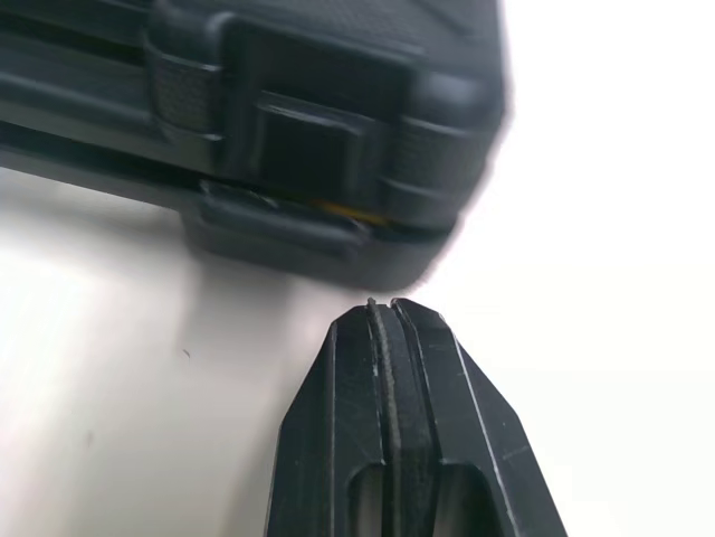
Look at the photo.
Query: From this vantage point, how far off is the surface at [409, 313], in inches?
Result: It's 3.0 in away.
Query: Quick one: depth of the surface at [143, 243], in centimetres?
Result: It's 10.9 cm away.
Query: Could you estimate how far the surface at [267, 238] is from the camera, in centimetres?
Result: About 8.4 cm from the camera.
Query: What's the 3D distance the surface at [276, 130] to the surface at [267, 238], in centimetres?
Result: About 2.3 cm.
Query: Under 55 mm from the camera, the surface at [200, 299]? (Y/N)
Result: N.
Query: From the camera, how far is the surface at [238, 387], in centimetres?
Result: Roughly 9.5 cm.
